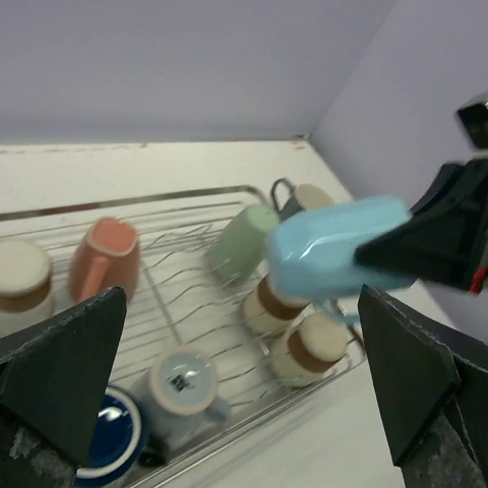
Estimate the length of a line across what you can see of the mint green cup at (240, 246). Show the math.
Physical size ≈ 12.2 cm
Opposite edges: (221, 276), (268, 207)
Size in the image = √((268 − 221)² + (276 − 207)²) = 83 px
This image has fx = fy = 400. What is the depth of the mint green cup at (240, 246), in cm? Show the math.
Distance = focal length × physical size / size in the image = 400 × 12.2 / 83 = 58.8 cm
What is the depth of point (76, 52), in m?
0.58
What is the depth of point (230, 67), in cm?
75.0
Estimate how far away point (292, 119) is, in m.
0.98
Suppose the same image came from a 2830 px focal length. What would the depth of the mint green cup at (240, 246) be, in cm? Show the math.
Distance = focal length × physical size / size in the image = 2830 × 12.2 / 83 = 416.0 cm
